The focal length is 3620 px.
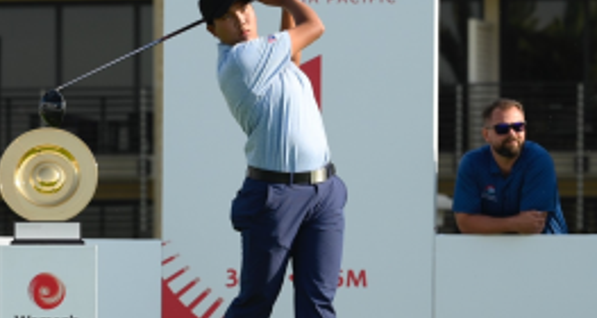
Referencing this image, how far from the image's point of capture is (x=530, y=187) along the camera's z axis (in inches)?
717

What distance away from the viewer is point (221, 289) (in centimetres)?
1835

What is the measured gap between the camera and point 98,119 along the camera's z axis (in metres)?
61.6

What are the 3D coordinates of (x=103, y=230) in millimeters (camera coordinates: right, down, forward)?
(-3365, 1233, 62394)

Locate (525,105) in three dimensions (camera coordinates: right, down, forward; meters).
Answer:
(3.69, -0.87, 58.93)

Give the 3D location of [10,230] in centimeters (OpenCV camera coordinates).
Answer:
(-487, 121, 6106)

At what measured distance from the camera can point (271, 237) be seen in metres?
14.4

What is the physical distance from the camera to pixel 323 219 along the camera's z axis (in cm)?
1457

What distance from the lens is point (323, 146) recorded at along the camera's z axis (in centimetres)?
1471

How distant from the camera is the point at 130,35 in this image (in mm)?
62787

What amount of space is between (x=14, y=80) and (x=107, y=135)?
8.10 ft

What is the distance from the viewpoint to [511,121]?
1827cm

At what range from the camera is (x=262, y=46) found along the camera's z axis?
14423mm

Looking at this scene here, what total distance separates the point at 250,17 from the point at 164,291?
13.0ft
